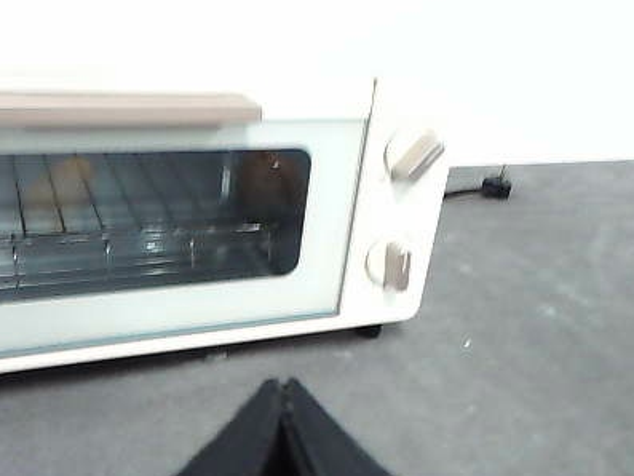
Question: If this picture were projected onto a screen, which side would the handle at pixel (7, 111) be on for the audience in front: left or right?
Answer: left

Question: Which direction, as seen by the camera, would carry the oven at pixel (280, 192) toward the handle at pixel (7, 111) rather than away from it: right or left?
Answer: left

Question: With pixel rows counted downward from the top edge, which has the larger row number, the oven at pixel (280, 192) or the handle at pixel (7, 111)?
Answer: the oven

